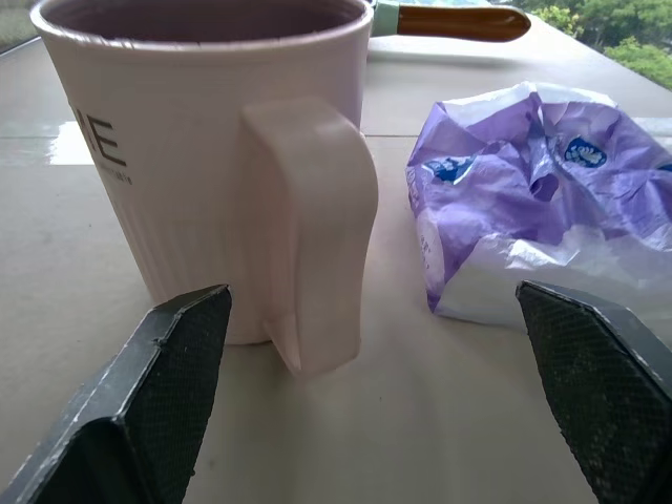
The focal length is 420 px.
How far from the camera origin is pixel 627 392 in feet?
0.210

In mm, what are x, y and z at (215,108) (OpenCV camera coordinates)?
(-24, -30, 86)

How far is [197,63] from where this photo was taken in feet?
0.264

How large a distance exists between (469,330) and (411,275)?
0.034m

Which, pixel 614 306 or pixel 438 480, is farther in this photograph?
pixel 438 480

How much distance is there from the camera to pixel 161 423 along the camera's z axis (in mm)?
63

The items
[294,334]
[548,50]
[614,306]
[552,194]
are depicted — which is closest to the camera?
[614,306]

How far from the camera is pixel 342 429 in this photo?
12.3cm

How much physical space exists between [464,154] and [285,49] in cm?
13.2

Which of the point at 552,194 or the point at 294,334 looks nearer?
the point at 294,334

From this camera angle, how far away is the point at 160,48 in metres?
0.079

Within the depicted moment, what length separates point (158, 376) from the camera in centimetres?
6.3

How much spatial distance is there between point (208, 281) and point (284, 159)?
0.052 metres

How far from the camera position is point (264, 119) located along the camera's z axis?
0.087 metres

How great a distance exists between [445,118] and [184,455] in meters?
0.181

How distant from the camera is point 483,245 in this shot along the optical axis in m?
0.135

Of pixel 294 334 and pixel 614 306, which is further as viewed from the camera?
pixel 294 334

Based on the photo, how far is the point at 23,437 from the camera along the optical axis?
4.71 inches

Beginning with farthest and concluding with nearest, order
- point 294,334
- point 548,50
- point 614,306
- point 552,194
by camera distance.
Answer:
point 548,50, point 552,194, point 294,334, point 614,306

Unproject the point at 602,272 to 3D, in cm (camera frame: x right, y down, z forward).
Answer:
(8.6, 0.7, 12.9)

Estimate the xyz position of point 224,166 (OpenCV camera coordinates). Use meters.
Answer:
(-0.024, -0.019, 0.093)

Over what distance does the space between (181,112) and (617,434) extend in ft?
0.326

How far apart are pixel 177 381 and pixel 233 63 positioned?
6.1cm
